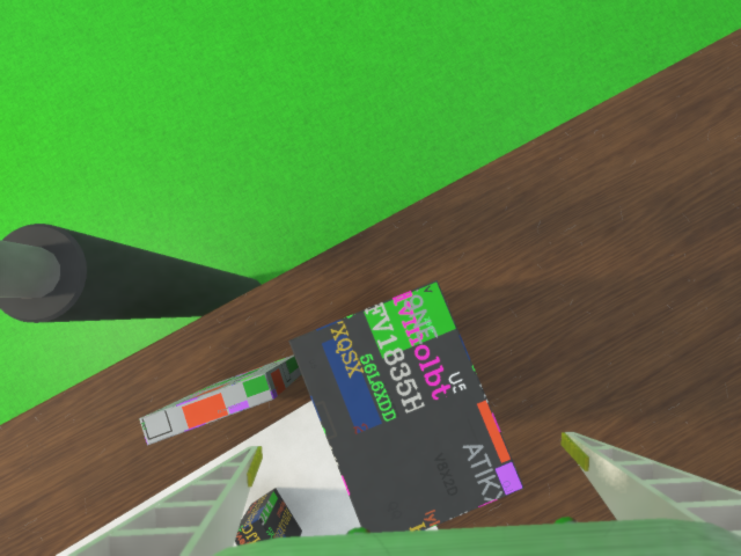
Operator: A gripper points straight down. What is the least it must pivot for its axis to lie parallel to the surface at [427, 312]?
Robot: 90°
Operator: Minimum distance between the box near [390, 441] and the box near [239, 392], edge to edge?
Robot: 3.7 centimeters
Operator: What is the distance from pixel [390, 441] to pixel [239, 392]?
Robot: 12.3 centimeters
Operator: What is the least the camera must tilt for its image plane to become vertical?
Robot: 86°
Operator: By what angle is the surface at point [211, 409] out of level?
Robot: 0°
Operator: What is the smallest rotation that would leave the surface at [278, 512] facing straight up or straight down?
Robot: 90°
